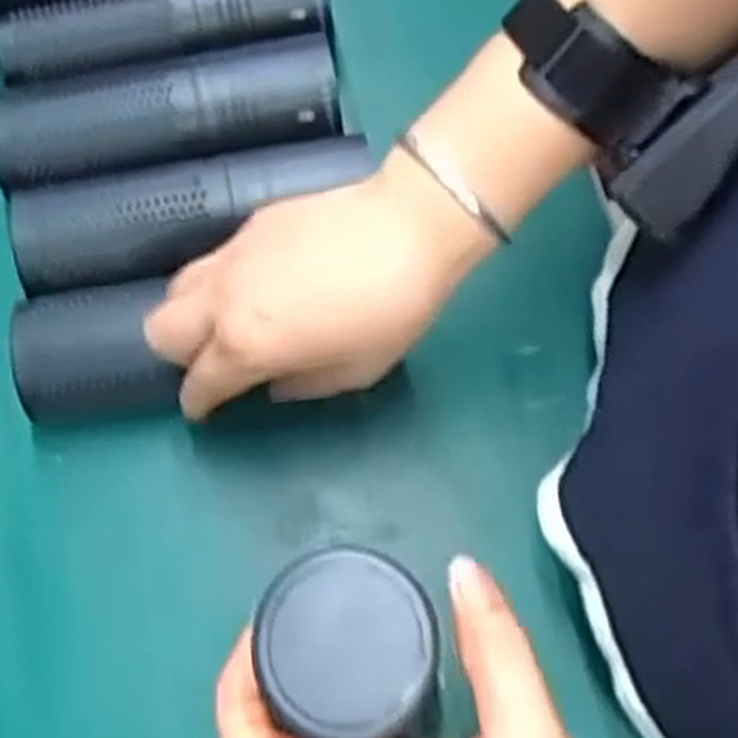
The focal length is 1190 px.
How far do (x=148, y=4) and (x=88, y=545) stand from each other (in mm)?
251

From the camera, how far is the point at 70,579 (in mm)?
516

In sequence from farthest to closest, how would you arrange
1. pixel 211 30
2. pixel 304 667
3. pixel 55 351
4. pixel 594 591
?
pixel 211 30 → pixel 55 351 → pixel 594 591 → pixel 304 667

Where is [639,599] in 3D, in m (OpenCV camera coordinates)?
(0.089, 0.074, 0.409)

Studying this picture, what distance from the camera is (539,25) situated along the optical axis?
40.8 centimetres

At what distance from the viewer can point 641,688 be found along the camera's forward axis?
43.6 cm

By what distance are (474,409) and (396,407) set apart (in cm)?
3.5

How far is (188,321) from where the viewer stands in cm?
45.4

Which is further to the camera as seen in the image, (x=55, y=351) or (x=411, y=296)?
(x=55, y=351)

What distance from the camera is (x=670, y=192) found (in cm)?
40.5

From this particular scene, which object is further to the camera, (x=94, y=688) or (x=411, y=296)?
(x=94, y=688)

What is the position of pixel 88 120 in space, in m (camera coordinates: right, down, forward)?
(-0.129, -0.114, 0.534)

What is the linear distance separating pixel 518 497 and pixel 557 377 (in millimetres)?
58

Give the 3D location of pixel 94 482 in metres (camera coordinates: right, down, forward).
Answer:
(-0.119, 0.048, 0.526)

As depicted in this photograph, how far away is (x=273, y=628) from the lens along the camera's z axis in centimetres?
35.8

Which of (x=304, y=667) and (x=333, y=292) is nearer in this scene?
(x=304, y=667)

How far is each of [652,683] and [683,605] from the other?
0.187 feet

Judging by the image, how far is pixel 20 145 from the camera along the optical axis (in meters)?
0.540

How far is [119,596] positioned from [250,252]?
165 mm

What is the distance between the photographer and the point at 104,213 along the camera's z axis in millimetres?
517

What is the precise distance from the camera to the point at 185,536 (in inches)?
20.63

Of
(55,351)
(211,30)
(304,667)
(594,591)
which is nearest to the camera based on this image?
(304,667)

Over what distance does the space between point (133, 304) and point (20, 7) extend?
161 mm
